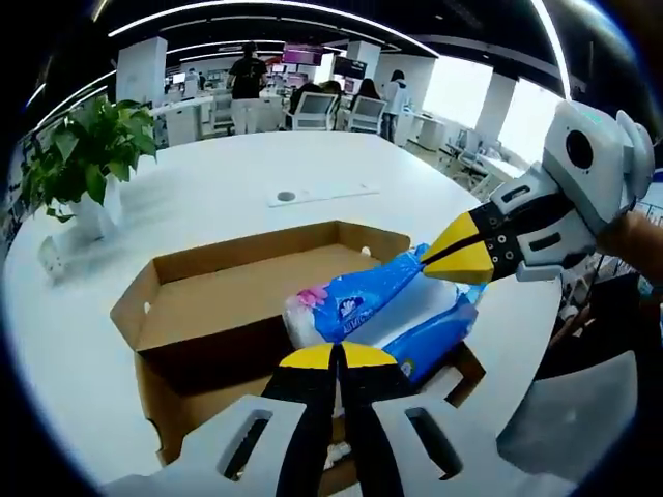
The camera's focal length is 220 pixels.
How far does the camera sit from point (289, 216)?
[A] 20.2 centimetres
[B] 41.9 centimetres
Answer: [B]
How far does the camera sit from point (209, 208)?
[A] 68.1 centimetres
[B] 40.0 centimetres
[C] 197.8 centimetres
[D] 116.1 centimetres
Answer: [B]
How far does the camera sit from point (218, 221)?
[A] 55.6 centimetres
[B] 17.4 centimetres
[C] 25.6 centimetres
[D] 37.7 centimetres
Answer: [D]
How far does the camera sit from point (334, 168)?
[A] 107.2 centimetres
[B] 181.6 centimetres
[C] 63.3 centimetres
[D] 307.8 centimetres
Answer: [C]
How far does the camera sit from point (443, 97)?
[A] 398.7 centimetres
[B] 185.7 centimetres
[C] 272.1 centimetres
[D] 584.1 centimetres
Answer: [A]
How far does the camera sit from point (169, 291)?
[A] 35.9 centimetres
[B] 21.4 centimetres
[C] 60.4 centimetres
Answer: [B]
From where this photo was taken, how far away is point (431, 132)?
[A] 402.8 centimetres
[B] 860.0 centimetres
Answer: [A]
